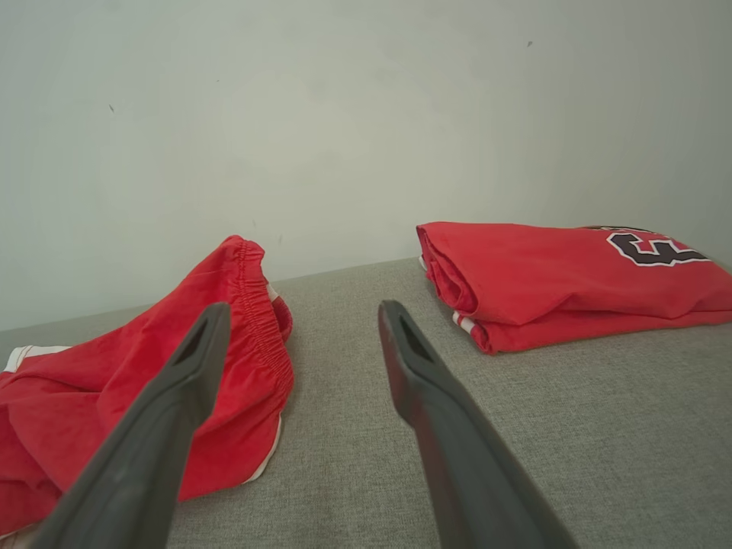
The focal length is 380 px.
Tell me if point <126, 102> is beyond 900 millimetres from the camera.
no

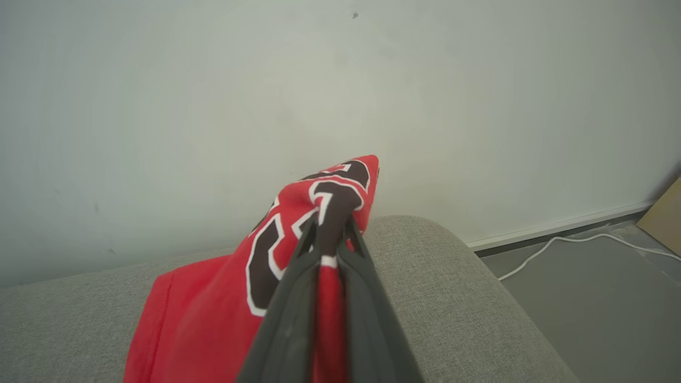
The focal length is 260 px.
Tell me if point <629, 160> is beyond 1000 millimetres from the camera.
no

